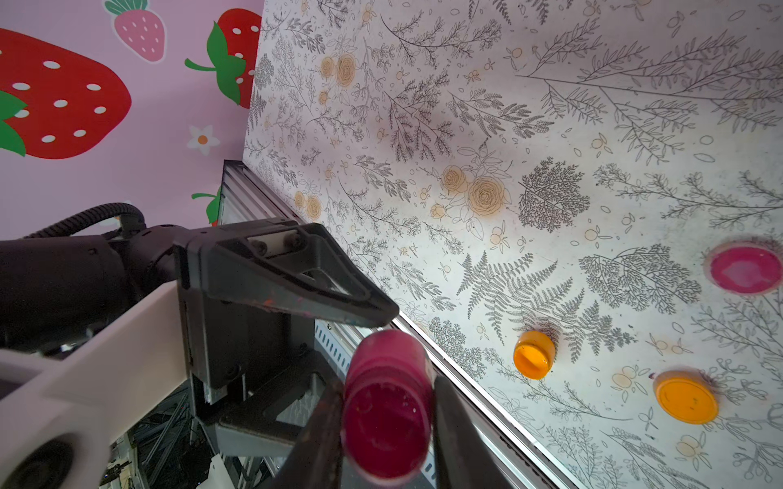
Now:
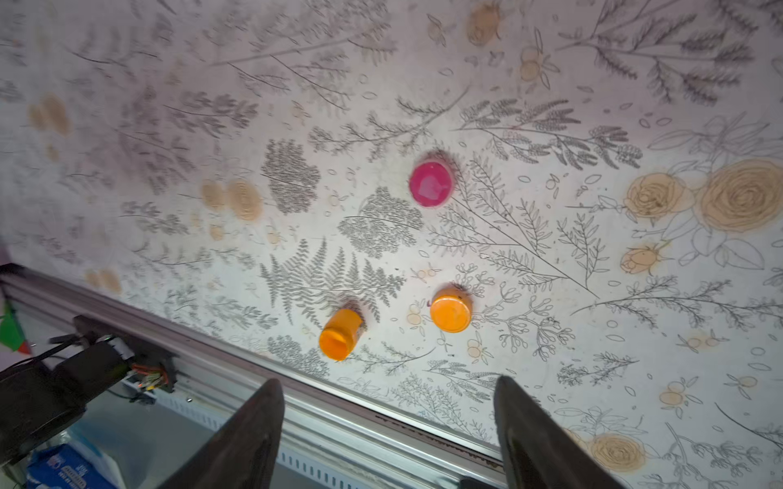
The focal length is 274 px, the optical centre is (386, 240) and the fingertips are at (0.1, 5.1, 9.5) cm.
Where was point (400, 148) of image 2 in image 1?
[714, 219]
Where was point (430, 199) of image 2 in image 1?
[735, 284]
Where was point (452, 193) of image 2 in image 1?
[768, 289]
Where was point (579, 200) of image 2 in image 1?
out of view
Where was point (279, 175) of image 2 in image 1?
[539, 190]
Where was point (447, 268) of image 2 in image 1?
[703, 355]
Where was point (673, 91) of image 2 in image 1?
out of view
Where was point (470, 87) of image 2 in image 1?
out of view
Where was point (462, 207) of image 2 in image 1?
[768, 307]
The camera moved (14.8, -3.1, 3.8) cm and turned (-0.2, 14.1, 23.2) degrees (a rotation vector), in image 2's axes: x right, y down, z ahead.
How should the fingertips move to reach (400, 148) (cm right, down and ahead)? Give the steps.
In image 1: (714, 219)
Lens distortion: small
With the camera's turn undone = (714, 219) rotated by (0.2, -14.1, -23.2) degrees = (561, 132)
Parallax in x = 561 - 400 = 161 px
Pixels from centre = 561 - 386 = 175 px
Depth = (focal length · move right - pixels from centre · move ahead) / parallax = (274 · 14.8 - 175 · 3.8) / 161 = (4055.2 - 665) / 161 = 3390.2 / 161 = 21.1 cm
Right of the camera ≈ 1.0 cm
Down from the camera ≈ -6.6 cm
Offset = (right, down, depth) - fingertips = (1.0, -6.6, 21.1) - (0.1, 5.1, 9.5) = (0.9, -11.7, 11.6) cm
Would closing now pinch that exact spot? no
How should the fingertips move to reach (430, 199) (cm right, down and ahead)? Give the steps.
In image 1: (735, 284)
Lens distortion: small
With the camera's turn undone = (735, 284) rotated by (0.2, -14.1, -23.2) degrees = (591, 175)
Parallax in x = 591 - 430 = 161 px
Pixels from centre = 591 - 386 = 205 px
Depth = (focal length · move right - pixels from centre · move ahead) / parallax = (274 · 14.8 - 205 · 3.8) / 161 = (4055.2 - 779) / 161 = 3276.2 / 161 = 20.3 cm
Right of the camera ≈ 3.2 cm
Down from the camera ≈ -2.8 cm
Offset = (right, down, depth) - fingertips = (3.2, -2.8, 20.3) - (0.1, 5.1, 9.5) = (3.1, -7.9, 10.8) cm
Would closing now pinch that exact spot? no
